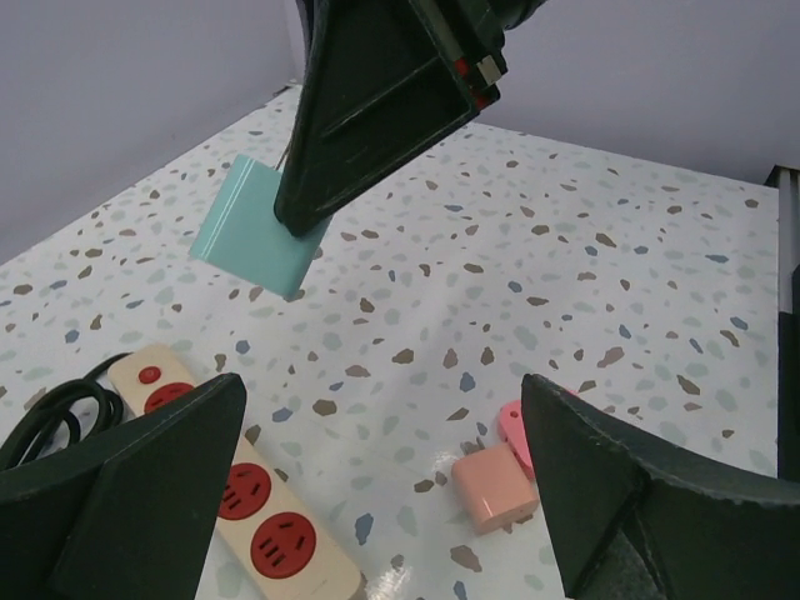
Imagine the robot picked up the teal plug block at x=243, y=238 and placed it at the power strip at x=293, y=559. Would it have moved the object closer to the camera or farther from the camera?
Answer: Farther.
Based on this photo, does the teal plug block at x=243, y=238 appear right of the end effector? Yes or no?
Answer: No.
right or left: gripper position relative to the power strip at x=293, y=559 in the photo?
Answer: Right.
